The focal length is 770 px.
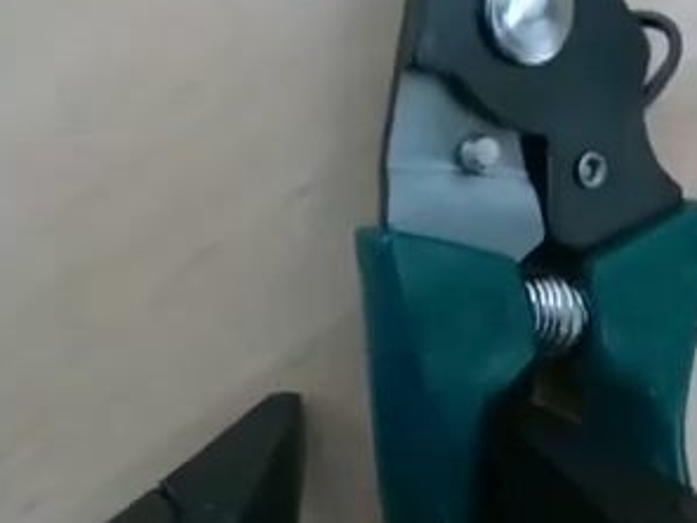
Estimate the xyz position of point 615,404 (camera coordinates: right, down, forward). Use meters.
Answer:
(0.033, 0.018, 0.095)

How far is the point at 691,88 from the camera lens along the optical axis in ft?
0.360

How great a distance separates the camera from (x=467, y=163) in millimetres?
87

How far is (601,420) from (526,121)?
0.127 feet

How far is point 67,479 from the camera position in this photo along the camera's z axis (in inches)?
4.30

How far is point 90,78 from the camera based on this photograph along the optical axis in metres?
0.102

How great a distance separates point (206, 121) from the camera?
10.4 centimetres

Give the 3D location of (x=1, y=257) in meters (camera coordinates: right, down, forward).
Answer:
(-0.048, 0.000, 0.104)

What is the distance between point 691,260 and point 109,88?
0.256 feet

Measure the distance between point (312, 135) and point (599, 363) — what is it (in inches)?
1.90

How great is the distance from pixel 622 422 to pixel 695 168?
0.040m

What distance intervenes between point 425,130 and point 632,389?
0.041m

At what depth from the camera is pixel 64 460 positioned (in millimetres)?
109

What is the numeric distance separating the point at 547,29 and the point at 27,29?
0.218 feet

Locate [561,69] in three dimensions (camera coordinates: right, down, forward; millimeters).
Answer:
(24, -22, 88)

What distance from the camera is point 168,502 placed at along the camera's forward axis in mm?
70

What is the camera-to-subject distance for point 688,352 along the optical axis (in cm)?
9.6

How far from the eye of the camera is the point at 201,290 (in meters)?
0.108

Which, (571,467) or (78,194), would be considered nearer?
(571,467)

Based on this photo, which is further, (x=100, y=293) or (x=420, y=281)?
(x=100, y=293)
